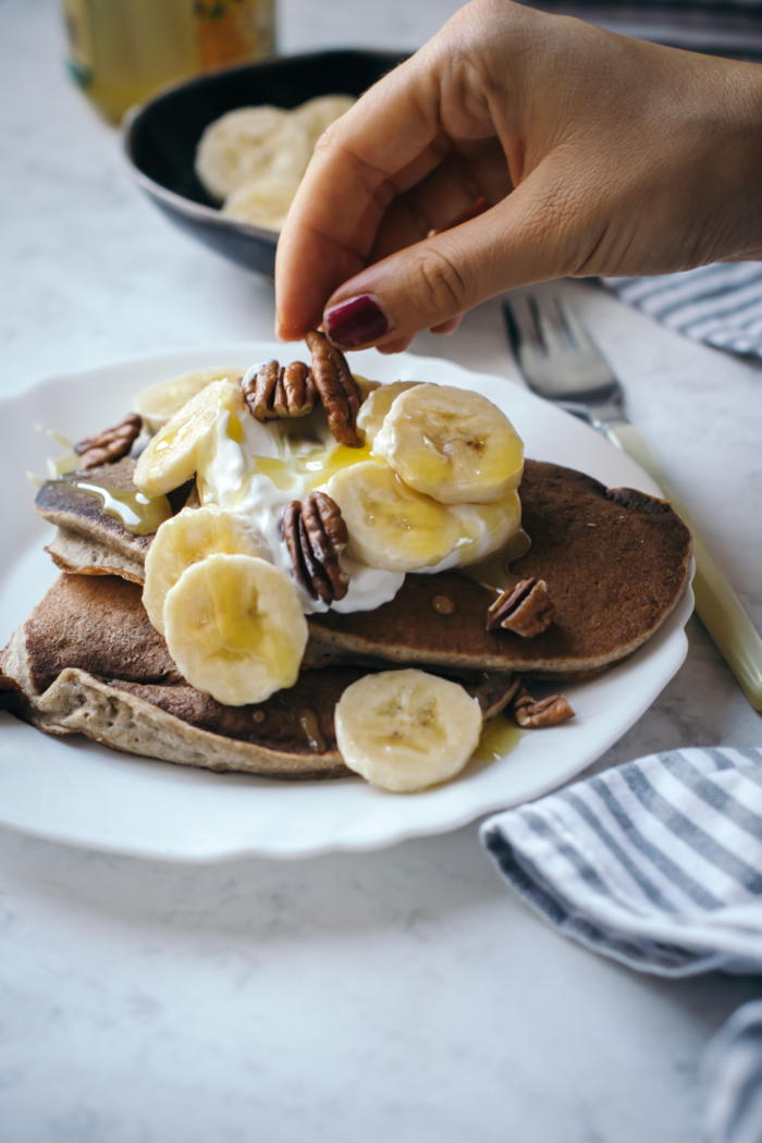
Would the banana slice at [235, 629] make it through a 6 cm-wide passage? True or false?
true
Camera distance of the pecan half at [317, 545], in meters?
about 0.265 m
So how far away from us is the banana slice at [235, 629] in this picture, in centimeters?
about 26.1 cm
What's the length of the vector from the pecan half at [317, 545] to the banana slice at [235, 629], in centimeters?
about 2.5 cm
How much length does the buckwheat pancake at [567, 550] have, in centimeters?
about 14.7 cm
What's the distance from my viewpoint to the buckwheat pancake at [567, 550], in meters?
about 0.296 m
